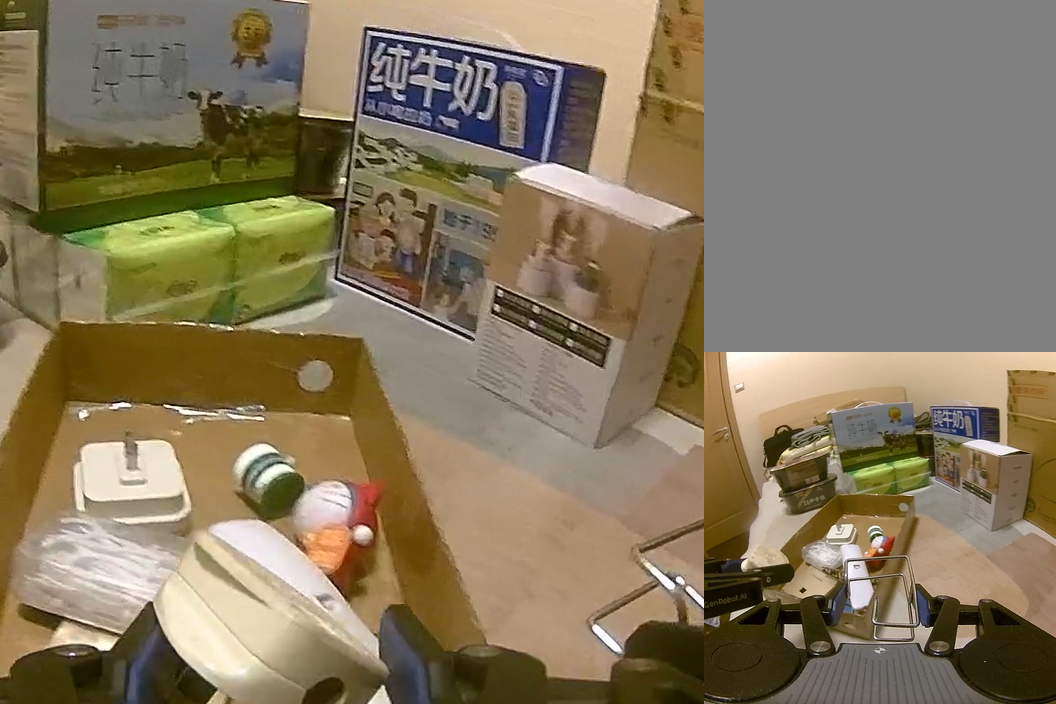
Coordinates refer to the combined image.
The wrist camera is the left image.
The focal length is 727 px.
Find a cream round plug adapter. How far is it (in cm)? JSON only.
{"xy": [267, 630], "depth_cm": 12.6}
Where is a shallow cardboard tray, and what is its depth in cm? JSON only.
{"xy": [9, 469], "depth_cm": 35.9}
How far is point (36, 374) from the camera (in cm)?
41.1
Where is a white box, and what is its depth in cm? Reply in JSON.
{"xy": [582, 304], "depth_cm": 49.6}
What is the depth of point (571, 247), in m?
0.487
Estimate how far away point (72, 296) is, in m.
0.563
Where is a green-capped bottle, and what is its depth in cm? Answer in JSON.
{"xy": [267, 483], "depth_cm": 40.9}
